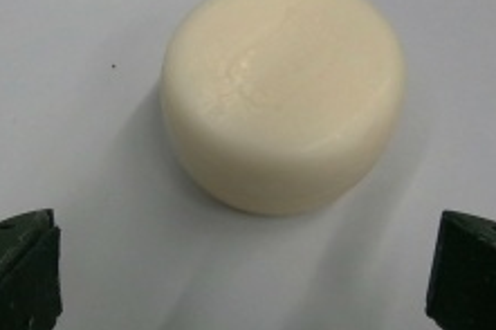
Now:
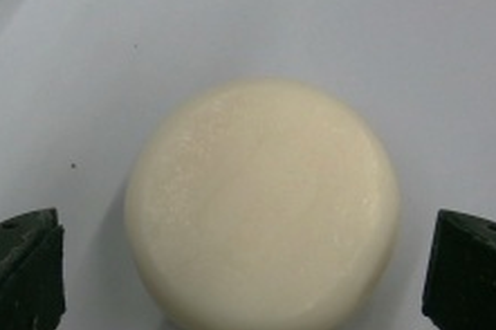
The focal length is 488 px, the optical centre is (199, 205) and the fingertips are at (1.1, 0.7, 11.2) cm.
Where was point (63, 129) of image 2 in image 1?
[108, 37]
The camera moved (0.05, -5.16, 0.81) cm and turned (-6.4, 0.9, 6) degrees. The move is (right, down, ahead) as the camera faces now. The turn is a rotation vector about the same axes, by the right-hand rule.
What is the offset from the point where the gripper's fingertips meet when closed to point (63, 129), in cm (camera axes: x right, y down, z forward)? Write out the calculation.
In image 1: (108, 37)
Lens distortion: small
Without the rotation = (108, 37) rotated by (6.4, -0.9, -6) degrees = (75, -16)
Shift in y = -16 - 129 = -145 px
Pixels from centre = -16 - 205 = -221 px
Depth = (focal length * move down - pixels from centre * move ahead) / shift = (488 * (-5.16) - (-221) * 0.81) / (-145) = (-2518.08 - (-179.01)) / (-145) = -2339.07 / (-145) = 16.1 cm
Right of the camera = (x - centre x) * depth / focal length = (63 - 199) * 16.1 / 488 = -4.5 cm
Down from the camera = (y - centre y) * depth / focal length = (129 - 205) * 16.1 / 488 = -2.5 cm
Offset = (right, down, depth) - fingertips = (-4.5, -2.5, 16.1) - (1.1, 0.7, 11.2) = (-5.6, -3.2, 4.9) cm
Would the fingertips close on that exact spot? no
